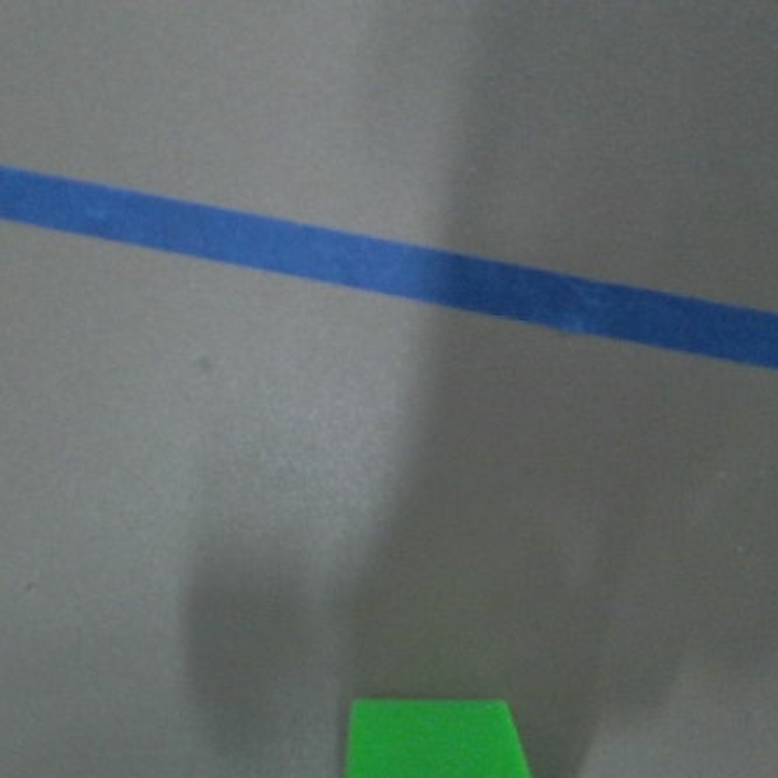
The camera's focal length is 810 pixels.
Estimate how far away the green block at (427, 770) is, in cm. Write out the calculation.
True size ≈ 3.0 cm
Edge pixels: (347, 770), (528, 770)
Size in the image = 528 - 347 = 181 px
Depth = focal length · true size / size in the image = 810 · 3.0 / 181 = 13.4 cm
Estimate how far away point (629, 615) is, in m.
0.158
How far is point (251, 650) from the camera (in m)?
0.165
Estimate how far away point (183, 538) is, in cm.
16.3
